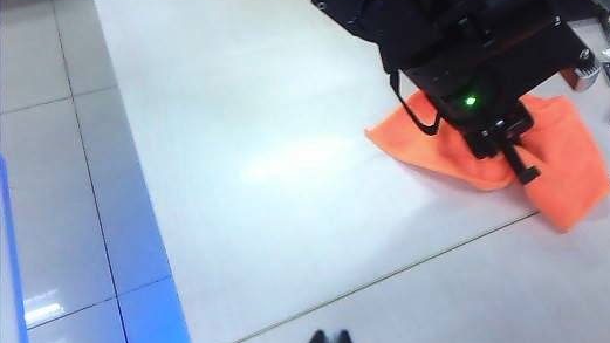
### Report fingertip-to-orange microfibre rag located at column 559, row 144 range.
441 mm

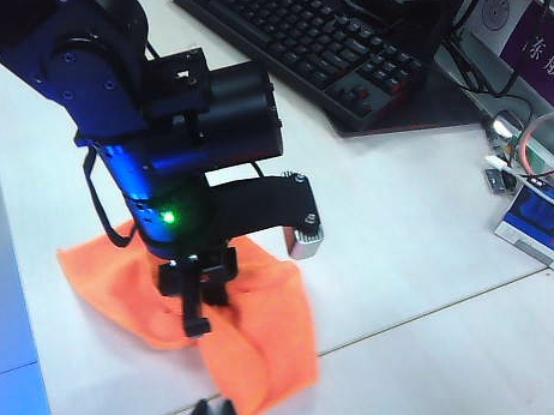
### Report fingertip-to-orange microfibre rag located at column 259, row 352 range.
356 mm

